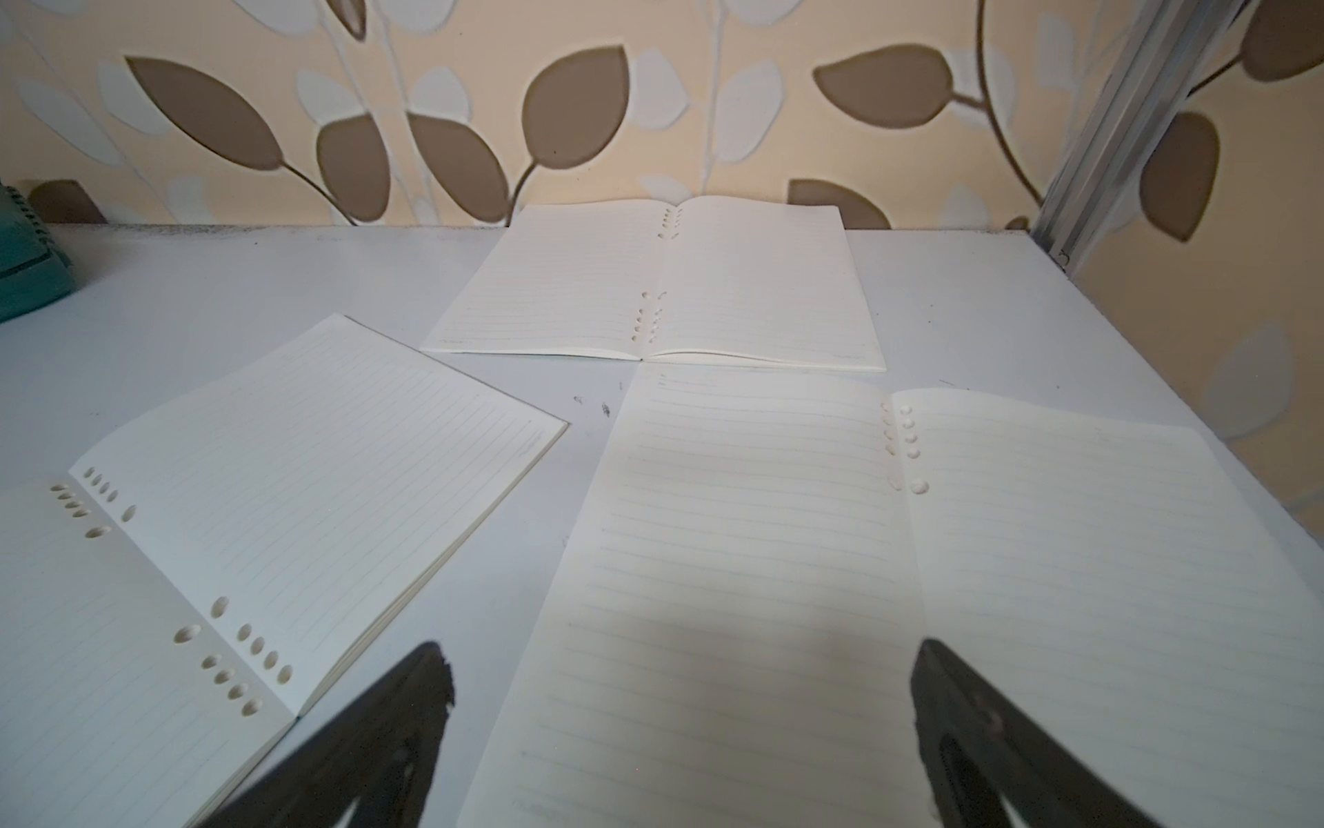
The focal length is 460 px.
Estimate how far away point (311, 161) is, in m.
0.431
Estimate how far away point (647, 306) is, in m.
0.334
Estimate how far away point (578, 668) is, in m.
0.173
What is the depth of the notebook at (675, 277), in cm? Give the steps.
True span ≈ 30.2 cm
Edge pixels: (478, 269), (860, 286)
Span in the image = √((860 - 478)² + (286 - 269)²) = 382 px
Distance = focal length · true span / span in the image = 460 · 30.2 / 382 = 36.4 cm
